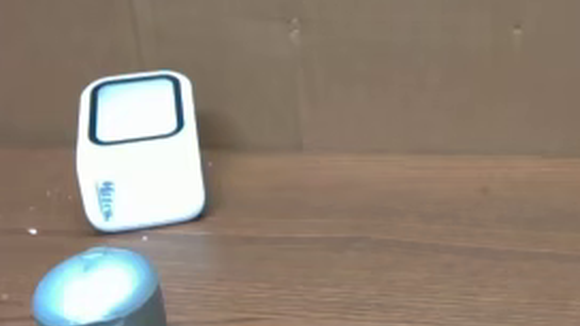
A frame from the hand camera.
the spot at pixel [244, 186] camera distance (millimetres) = 596
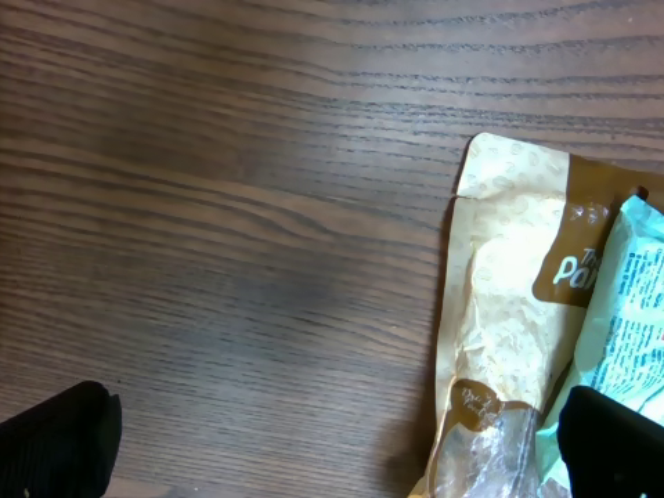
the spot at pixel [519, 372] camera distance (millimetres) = 192
